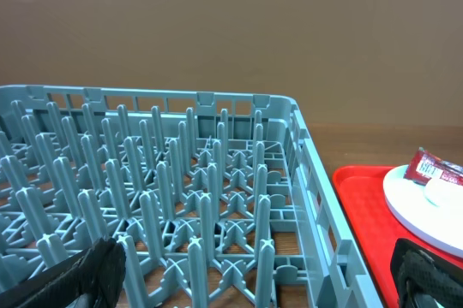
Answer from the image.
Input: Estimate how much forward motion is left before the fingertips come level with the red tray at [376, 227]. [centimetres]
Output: 20.4 centimetres
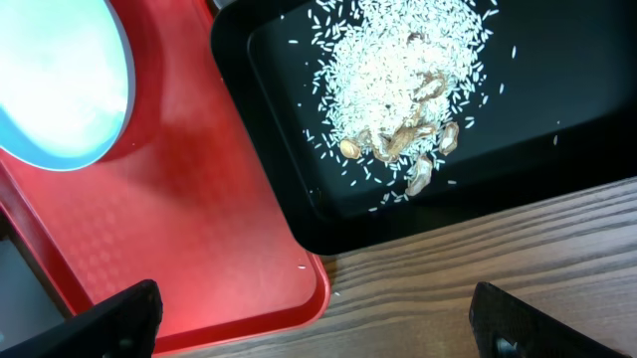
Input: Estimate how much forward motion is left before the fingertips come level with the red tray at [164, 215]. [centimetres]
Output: 19.3 centimetres
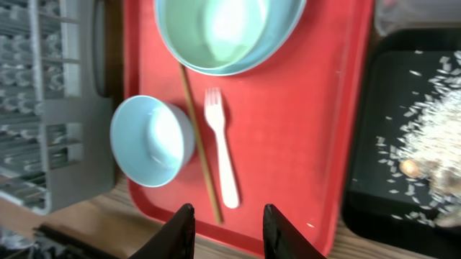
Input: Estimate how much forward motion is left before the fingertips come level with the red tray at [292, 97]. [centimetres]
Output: 18.2 centimetres
